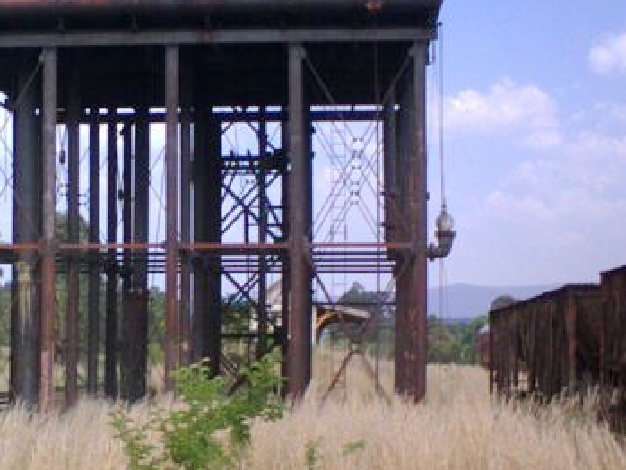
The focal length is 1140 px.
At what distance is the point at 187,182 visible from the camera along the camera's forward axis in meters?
22.4

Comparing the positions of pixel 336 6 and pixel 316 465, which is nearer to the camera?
pixel 316 465

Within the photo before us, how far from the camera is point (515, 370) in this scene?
76.2ft

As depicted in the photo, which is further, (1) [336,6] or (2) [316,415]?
(1) [336,6]

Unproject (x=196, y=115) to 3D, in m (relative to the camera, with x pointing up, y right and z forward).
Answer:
(2.73, -2.67, 26.21)

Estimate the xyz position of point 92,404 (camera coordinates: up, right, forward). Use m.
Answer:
(-2.32, -3.02, 15.35)

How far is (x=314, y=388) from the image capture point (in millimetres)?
22148

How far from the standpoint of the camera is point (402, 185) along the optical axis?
22830mm

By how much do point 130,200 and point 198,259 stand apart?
3.74 metres

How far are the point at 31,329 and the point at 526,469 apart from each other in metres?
15.6

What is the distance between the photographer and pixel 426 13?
2038 centimetres

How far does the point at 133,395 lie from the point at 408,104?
10254mm

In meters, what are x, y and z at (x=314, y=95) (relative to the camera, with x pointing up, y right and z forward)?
(3.16, 0.02, 26.35)

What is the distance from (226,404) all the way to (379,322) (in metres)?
16.4

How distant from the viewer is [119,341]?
91.0 ft

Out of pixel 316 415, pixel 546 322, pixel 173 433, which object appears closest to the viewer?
pixel 173 433

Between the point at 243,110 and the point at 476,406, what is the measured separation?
1634 cm

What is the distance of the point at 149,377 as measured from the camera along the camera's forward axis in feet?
96.3

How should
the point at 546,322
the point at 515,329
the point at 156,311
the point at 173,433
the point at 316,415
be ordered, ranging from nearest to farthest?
the point at 173,433 → the point at 316,415 → the point at 546,322 → the point at 515,329 → the point at 156,311

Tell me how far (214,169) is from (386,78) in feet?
15.9

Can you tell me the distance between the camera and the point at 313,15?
2047cm

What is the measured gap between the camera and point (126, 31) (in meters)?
20.7
